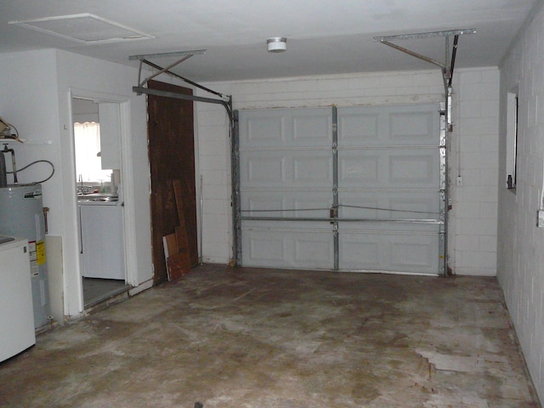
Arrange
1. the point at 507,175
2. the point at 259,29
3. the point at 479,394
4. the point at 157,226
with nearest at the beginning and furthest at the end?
the point at 479,394, the point at 259,29, the point at 507,175, the point at 157,226

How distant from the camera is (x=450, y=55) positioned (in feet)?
17.4

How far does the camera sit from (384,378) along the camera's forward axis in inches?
138

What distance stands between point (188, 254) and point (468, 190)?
141 inches

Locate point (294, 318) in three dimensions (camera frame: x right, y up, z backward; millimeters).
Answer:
(208, -1056, -4832)

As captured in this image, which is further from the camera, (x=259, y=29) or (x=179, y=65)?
(x=179, y=65)

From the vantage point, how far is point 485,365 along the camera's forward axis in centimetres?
369

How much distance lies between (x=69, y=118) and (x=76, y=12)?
1.49 meters

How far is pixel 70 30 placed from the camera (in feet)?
12.8

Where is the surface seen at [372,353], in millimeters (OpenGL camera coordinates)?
(759, -1124, -3943)

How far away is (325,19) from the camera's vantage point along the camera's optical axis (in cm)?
375

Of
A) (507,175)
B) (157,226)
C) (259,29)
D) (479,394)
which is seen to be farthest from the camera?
(157,226)

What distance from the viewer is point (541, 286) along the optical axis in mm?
3102

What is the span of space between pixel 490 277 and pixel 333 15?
398 cm

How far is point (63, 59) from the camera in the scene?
4672mm

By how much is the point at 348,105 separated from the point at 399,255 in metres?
1.98

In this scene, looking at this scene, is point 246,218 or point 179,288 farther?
point 246,218

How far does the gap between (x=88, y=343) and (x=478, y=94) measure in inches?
195

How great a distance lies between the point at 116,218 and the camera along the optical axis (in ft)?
19.3

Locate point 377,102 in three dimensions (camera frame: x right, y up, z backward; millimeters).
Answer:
(1307, 1254, -6461)

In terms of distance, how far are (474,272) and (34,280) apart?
482 cm

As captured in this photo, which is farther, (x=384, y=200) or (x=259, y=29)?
(x=384, y=200)

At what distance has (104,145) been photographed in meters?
5.75
